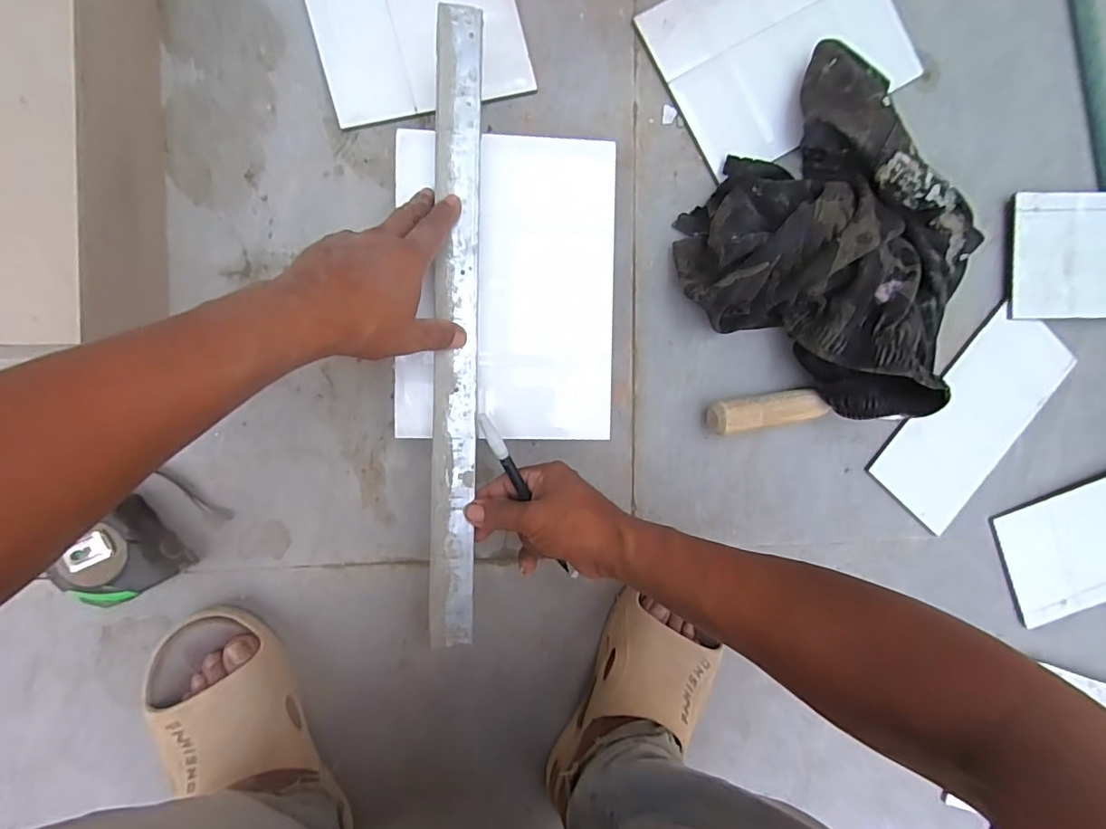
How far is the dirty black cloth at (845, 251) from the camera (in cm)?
48.4
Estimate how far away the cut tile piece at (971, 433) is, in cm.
55.7
